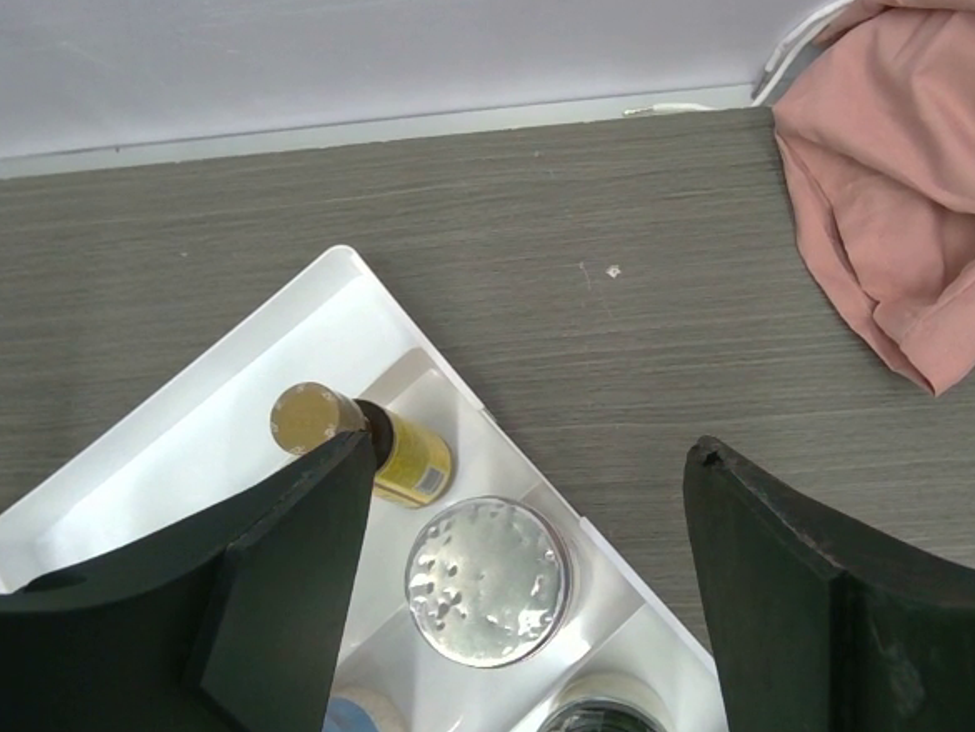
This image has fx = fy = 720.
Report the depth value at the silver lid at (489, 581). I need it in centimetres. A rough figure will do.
~25 cm

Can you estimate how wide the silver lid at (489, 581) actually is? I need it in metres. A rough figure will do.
~0.06 m

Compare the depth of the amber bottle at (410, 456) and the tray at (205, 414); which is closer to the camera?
the amber bottle

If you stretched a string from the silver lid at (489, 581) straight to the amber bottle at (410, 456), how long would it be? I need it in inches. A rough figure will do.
~4 in

